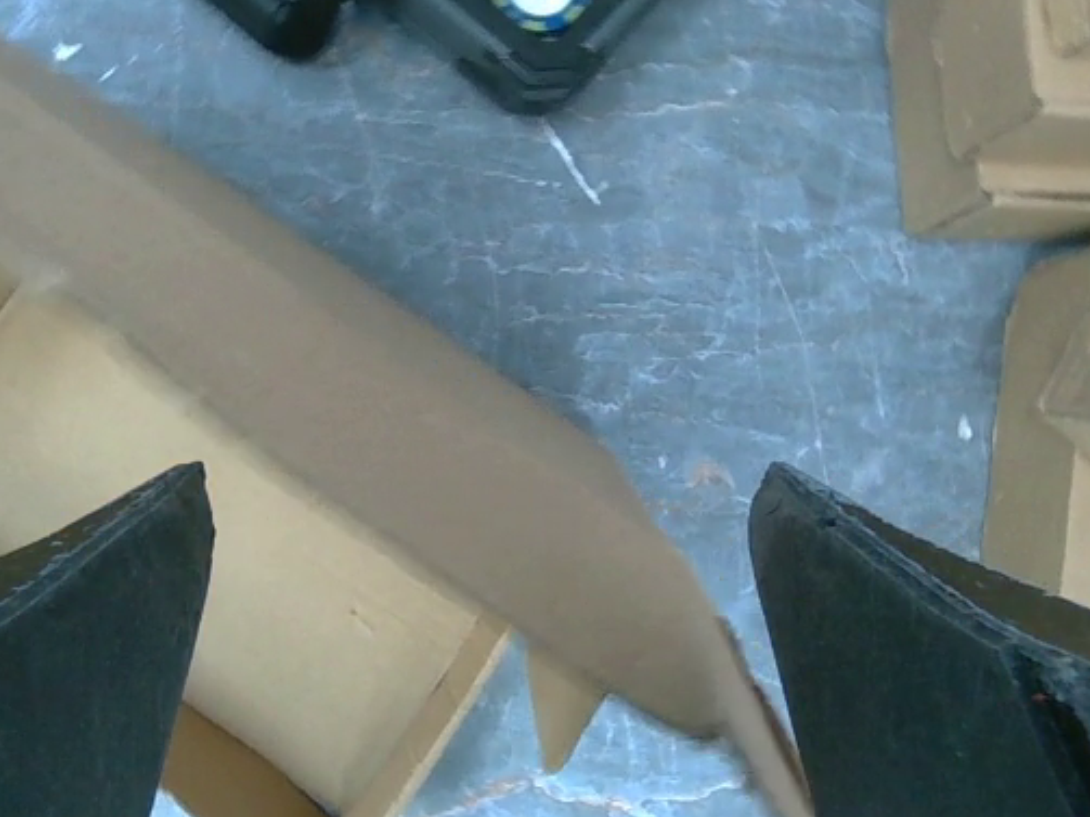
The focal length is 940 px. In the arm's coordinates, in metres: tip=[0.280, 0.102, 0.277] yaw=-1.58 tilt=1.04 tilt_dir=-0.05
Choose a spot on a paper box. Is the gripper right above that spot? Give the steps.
Paper box: pixel (343, 406)
Spot straight below the gripper: (479, 481)
Gap right in the image: about -0.021 m
Gap up in the image: about 0.011 m
Image right, in the arm's axes = (cos(yaw), sin(yaw)) = (cos(-1.58), sin(-1.58)) = (-0.009, -1.000)
Image up, in the arm's axes = (-sin(yaw), cos(yaw)) = (1.000, -0.009)
Move = gap right * image right + gap up * image up = -0.021 * (-0.009, -1.000) + 0.011 * (1.000, -0.009) = (0.011, 0.021) m
New position = tip + move = (0.280, 0.102) + (0.011, 0.021) = (0.291, 0.123) m
Distance to move = sqrt(0.011^2 + 0.021^2) = 0.024 m
Lined up (within 0.02 m)? 0.024 >= 0.02, so no
